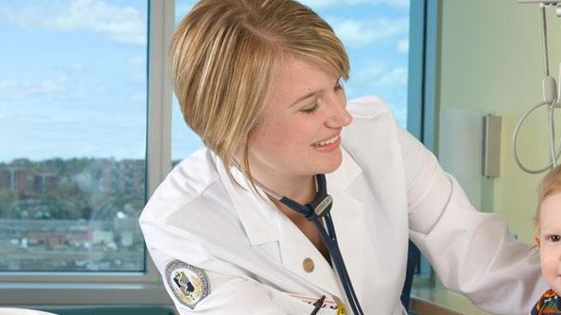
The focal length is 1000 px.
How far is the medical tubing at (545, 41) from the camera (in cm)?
199.9
